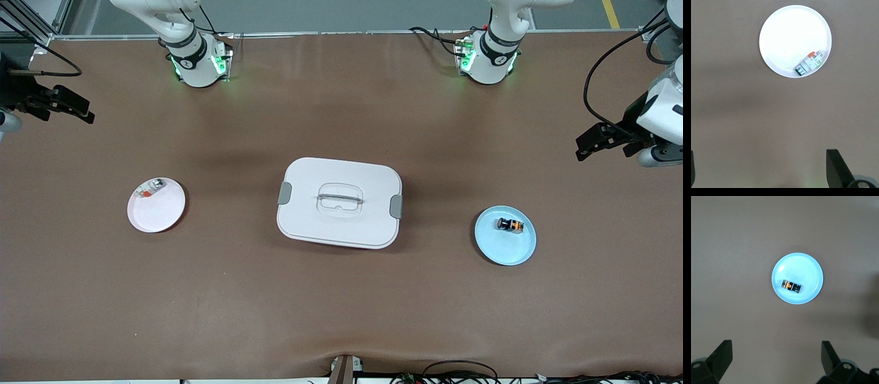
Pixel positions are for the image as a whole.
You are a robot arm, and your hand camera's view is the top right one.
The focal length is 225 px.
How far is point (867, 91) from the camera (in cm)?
61.6
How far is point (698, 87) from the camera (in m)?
0.617
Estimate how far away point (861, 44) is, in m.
0.588
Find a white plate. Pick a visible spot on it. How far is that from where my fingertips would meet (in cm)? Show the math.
Where the fingertips would meet: pixel (760, 154), depth ≈ 16.4 cm
White plate: pixel (788, 33), depth ≈ 58.2 cm
Forward = object depth − fingertip depth = 58.2 − 16.4 = 41.8 cm
Right of the fingertips ≈ 4.6 cm
Down from the fingertips ≈ -15.9 cm
Total distance = √(forward² + right² + down²) = √(41.8² + 4.6² + (-15.9)²) = 45.0 cm
